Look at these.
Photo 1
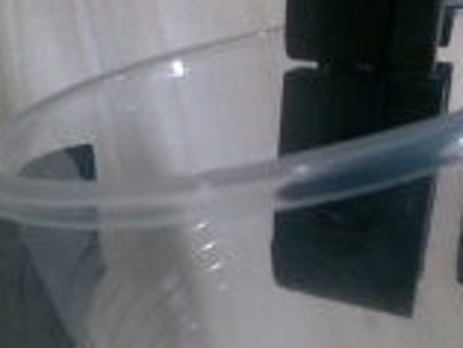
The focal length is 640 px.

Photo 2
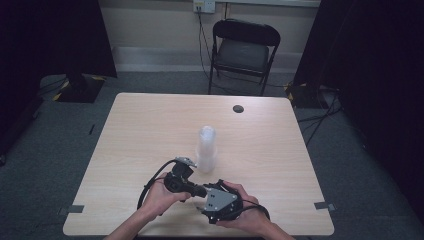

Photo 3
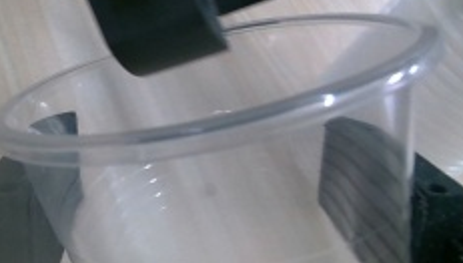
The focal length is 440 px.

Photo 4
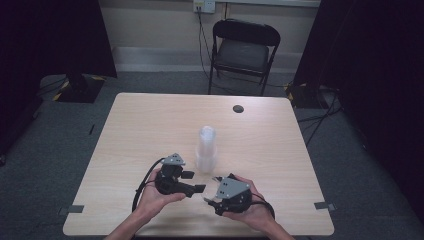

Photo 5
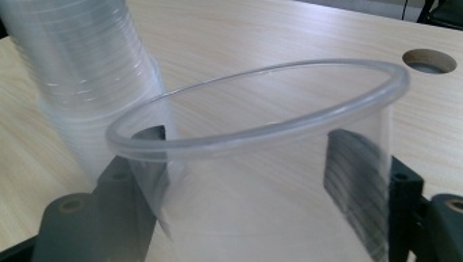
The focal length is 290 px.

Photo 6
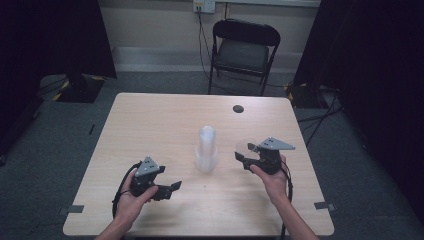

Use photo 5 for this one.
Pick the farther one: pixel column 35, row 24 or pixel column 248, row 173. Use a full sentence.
Of pixel column 35, row 24 and pixel column 248, row 173, the one farther from the camera is pixel column 35, row 24.
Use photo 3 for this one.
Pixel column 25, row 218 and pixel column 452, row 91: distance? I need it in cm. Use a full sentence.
The real-world distance between pixel column 25, row 218 and pixel column 452, row 91 is approximately 14.3cm.
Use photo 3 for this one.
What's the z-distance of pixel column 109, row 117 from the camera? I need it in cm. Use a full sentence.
Judging by eye, pixel column 109, row 117 is 16.1cm from the camera.
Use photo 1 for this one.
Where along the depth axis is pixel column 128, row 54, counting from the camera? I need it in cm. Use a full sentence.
Looking through the camera, pixel column 128, row 54 is about 19.7cm away.
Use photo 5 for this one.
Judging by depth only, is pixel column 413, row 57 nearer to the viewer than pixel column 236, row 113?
No.
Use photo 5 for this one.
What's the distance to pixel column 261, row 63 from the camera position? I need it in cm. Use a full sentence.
The distance between the lens and pixel column 261, row 63 is 34.3cm.
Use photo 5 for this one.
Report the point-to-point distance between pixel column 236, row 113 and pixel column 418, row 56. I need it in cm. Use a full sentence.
Measured in 3D, the distance from pixel column 236, row 113 to pixel column 418, row 56 is 28.6cm.
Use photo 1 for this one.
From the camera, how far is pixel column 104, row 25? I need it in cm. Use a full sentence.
From the lens, pixel column 104, row 25 is about 19.9cm away.
